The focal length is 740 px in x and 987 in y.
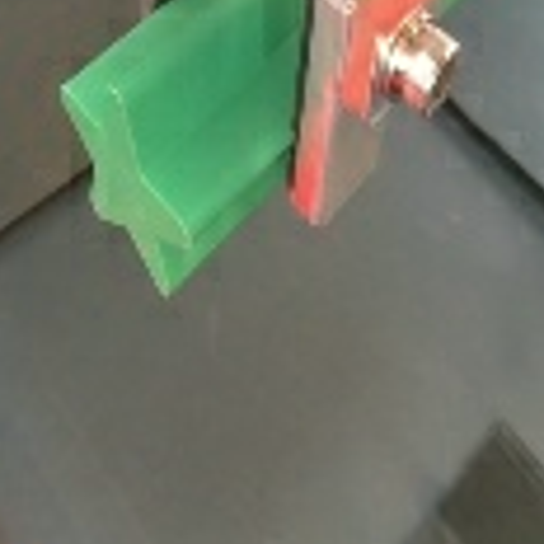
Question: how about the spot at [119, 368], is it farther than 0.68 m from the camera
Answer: No.

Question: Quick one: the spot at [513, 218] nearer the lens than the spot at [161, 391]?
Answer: No.

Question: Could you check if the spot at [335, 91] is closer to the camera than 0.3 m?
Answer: Yes.

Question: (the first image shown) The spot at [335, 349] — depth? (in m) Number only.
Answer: 0.355

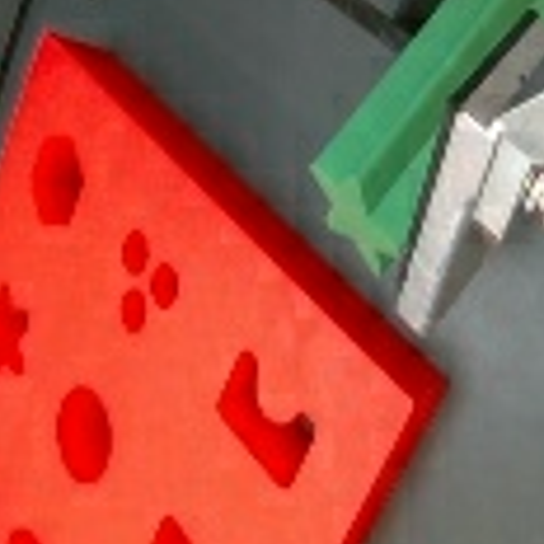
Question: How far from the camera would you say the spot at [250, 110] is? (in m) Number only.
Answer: 0.363

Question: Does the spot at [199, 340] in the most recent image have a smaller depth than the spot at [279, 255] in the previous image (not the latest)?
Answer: Yes.

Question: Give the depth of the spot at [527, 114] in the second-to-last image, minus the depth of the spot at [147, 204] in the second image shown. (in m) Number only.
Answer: 0.073

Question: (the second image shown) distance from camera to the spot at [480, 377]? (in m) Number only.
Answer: 0.316

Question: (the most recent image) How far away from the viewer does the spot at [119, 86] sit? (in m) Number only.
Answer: 0.363

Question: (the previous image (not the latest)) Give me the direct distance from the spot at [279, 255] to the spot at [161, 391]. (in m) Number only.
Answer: 0.082

